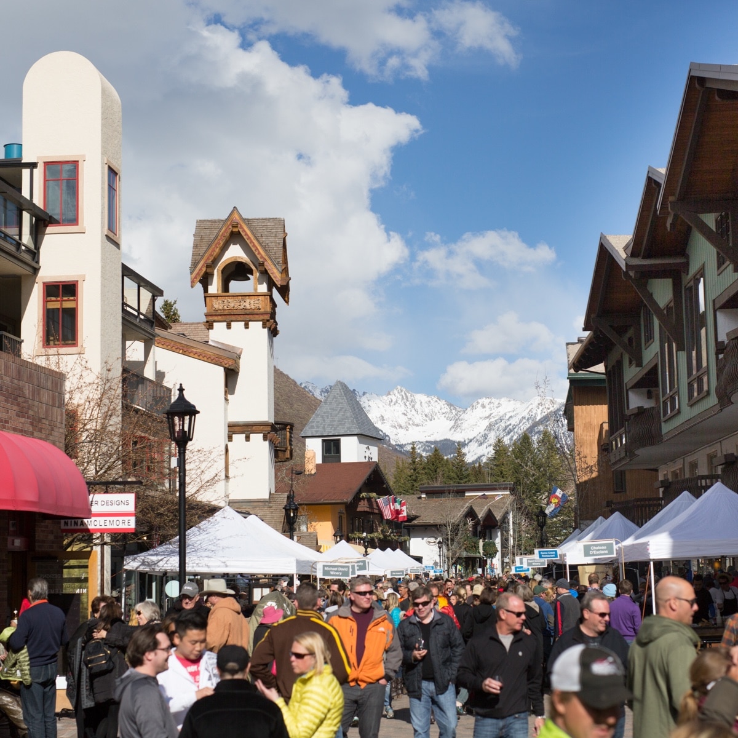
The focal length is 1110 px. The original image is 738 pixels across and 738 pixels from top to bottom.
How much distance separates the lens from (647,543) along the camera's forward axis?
18797 millimetres

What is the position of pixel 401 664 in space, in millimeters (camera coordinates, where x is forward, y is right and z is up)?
(11812, 349, -3139)

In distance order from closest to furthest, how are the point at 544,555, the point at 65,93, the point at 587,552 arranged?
the point at 587,552, the point at 65,93, the point at 544,555

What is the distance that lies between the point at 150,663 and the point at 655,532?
560 inches

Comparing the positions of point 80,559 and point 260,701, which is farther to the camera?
point 80,559

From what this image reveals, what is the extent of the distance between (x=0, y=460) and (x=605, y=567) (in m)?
39.6

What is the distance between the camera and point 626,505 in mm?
37969

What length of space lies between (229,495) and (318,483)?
70.2ft

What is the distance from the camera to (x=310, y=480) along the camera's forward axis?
7344 centimetres

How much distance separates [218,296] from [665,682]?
50190 millimetres

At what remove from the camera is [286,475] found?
246 ft

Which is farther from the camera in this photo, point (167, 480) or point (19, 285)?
point (167, 480)

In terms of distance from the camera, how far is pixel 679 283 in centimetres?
3139

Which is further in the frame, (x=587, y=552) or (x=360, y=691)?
(x=587, y=552)

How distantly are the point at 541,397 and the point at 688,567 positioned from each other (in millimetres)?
34983

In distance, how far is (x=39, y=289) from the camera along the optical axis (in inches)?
1166

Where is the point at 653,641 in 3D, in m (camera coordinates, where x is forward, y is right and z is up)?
(6.82, 1.74, -1.67)

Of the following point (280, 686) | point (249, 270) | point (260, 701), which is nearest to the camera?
point (260, 701)

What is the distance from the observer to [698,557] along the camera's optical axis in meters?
18.2

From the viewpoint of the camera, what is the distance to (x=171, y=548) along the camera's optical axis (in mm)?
22109

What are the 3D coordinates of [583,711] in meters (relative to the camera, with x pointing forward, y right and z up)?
(4.08, 0.79, -1.26)

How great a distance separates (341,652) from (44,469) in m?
7.82

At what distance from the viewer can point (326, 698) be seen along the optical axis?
23.3ft
